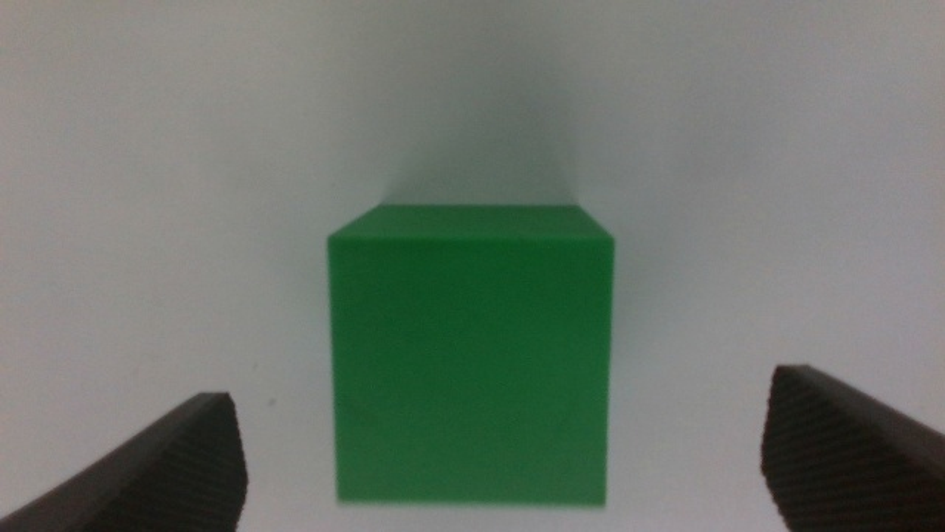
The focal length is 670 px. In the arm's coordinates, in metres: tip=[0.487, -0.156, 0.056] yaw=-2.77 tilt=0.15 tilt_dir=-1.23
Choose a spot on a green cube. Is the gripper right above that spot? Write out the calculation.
Green cube: at (470, 285)
Where the gripper would land: (494, 437)
Error right in the image ≈ -0.003 m
Error up in the image ≈ 0.028 m
Image right, in the arm's axes = (cos(yaw), sin(yaw)) = (cos(-2.77), sin(-2.77)) = (-0.932, -0.363)
Image up, in the arm's axes = (-sin(yaw), cos(yaw)) = (0.363, -0.932)
Move = error right · image right + error up · image up = -0.003 · (-0.932, -0.363) + 0.028 · (0.363, -0.932) = (0.013, -0.025) m
Goal = tip + move = (0.487, -0.156) + (0.013, -0.025) = (0.500, -0.181) m
Length of the move = √(0.013² + (-0.025)²) = 0.028 m
Lined up (within 0.02 m)? 0.028 ≥ 0.02, so no
